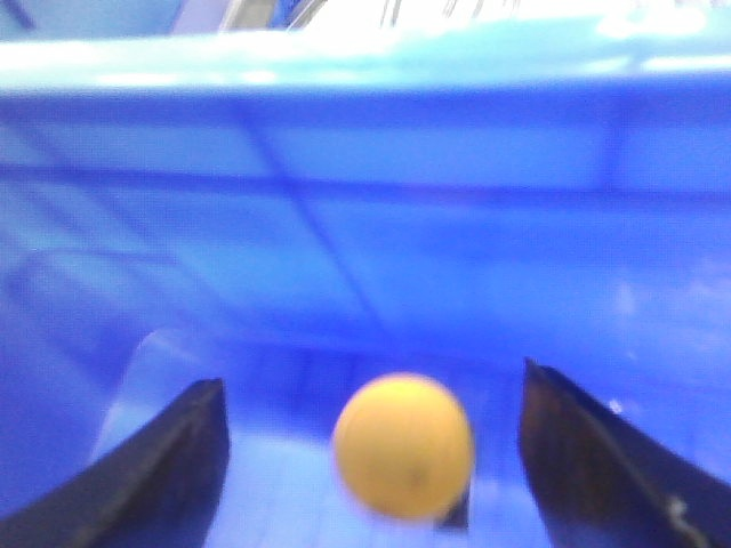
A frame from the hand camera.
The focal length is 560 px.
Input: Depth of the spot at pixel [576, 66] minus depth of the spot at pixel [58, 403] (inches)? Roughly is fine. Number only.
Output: -6
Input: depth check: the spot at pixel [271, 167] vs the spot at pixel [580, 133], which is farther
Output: spot at pixel [271, 167]
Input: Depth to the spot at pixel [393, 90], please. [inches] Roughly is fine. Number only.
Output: 4
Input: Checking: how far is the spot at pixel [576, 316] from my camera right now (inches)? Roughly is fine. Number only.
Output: 7
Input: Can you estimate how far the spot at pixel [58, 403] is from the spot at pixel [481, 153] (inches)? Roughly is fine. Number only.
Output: 8
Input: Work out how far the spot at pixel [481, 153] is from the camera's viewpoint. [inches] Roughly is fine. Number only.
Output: 5
